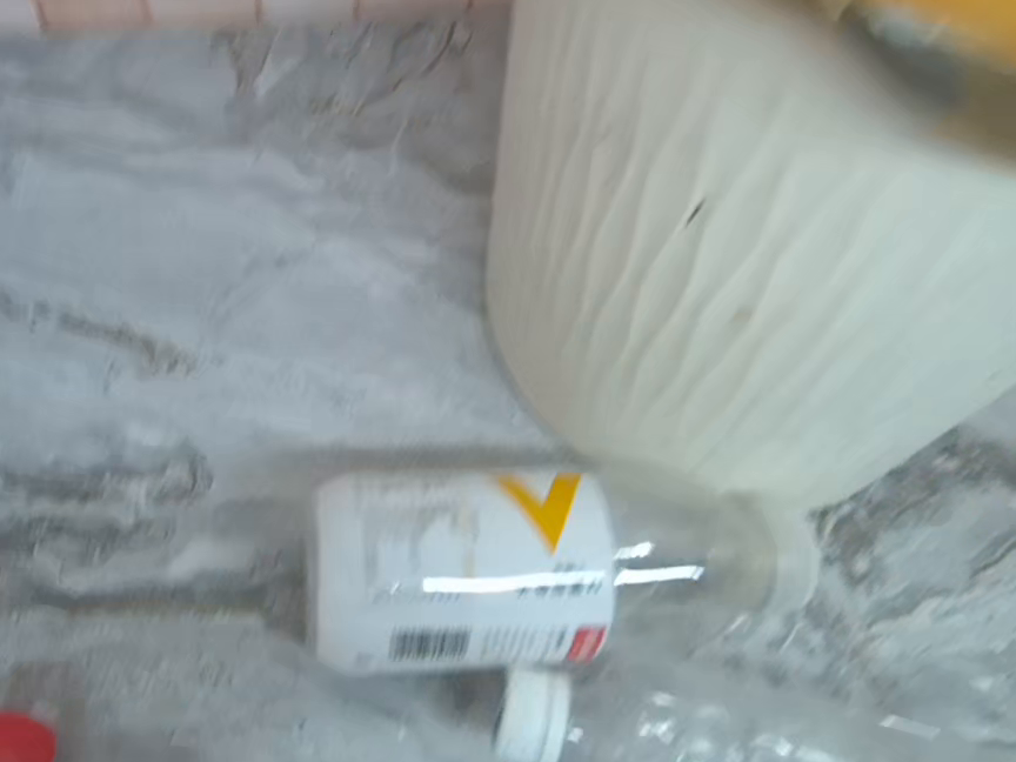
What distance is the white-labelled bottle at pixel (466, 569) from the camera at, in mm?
Approx. 261 mm
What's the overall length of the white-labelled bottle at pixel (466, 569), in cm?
Approx. 18 cm
